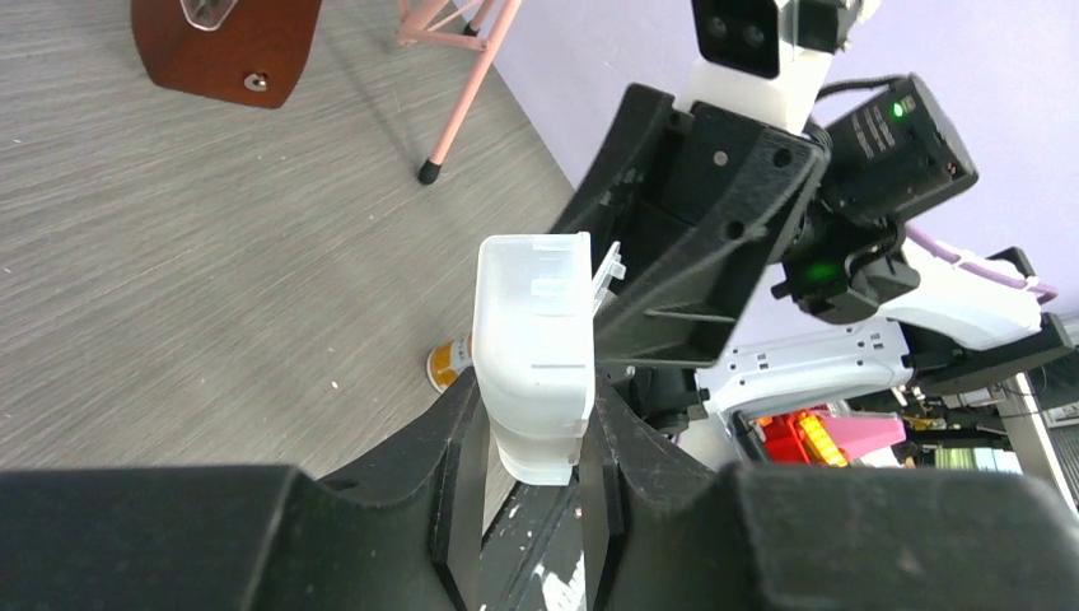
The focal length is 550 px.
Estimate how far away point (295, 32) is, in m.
0.42
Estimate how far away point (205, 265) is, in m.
0.40
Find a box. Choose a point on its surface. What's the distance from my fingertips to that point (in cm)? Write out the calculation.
Where the fingertips would meet: at (527, 374), depth ≈ 14.9 cm
Box: at (535, 334), depth ≈ 10.4 cm
Ahead = object depth - fingertip depth = 10.4 - 14.9 = -4.5 cm
Right of the fingertips ≈ 0.2 cm
Down from the fingertips ≈ -1.3 cm
Straight-line distance = √(ahead² + right² + down²) = √((-4.5)² + 0.2² + (-1.3)²) = 4.7 cm
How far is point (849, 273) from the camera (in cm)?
31.2
